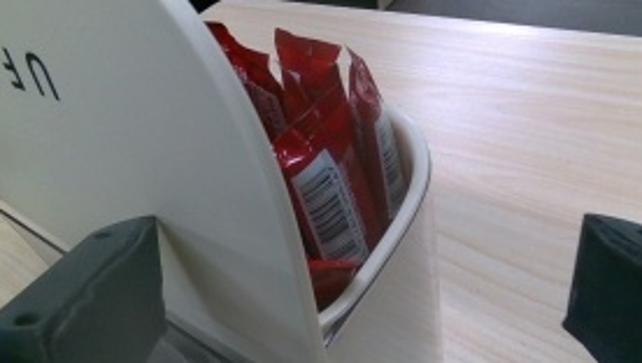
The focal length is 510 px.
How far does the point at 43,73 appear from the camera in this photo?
0.08 meters

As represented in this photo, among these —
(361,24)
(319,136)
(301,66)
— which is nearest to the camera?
(319,136)

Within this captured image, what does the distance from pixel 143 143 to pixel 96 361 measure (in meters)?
0.03

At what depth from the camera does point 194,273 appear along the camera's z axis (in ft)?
0.30

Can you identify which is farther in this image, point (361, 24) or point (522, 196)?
point (361, 24)

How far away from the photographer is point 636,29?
1438 mm

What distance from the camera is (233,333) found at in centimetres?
11.0

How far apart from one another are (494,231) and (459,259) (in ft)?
0.09

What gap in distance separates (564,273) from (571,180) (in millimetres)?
67

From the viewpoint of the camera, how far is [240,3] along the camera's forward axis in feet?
1.97

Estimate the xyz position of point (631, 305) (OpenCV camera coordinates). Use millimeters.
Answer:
(49, 20, 79)

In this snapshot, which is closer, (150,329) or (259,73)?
(150,329)

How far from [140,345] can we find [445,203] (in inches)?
9.49

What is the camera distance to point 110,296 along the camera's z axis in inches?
2.79

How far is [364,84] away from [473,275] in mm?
167

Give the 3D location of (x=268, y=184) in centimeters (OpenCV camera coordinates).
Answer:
(-0.7, 0.1, 6.7)

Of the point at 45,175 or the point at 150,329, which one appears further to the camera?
the point at 45,175

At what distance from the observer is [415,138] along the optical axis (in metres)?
0.13

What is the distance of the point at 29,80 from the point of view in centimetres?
8.9

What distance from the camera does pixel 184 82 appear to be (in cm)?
6.2

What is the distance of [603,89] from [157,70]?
34.9 centimetres

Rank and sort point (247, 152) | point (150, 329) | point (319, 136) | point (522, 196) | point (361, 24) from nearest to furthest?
1. point (247, 152)
2. point (150, 329)
3. point (319, 136)
4. point (522, 196)
5. point (361, 24)

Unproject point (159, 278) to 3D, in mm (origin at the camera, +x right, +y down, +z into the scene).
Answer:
(-29, 17, 89)
